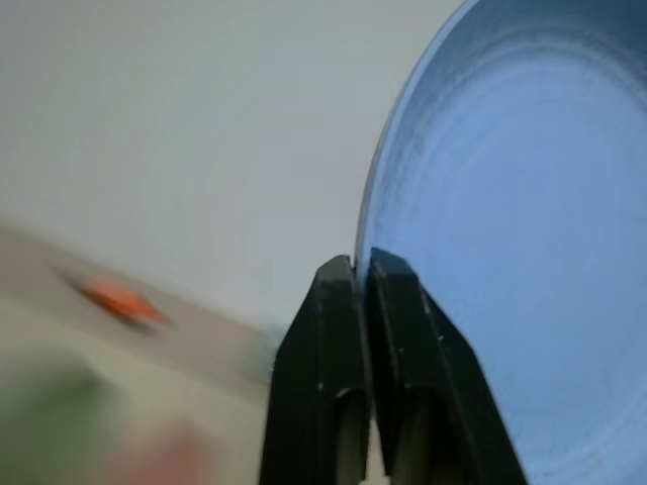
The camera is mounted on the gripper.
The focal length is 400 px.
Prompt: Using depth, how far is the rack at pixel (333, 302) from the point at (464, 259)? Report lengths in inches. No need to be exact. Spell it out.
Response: not in frame

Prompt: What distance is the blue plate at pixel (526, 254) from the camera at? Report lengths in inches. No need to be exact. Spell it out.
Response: five inches

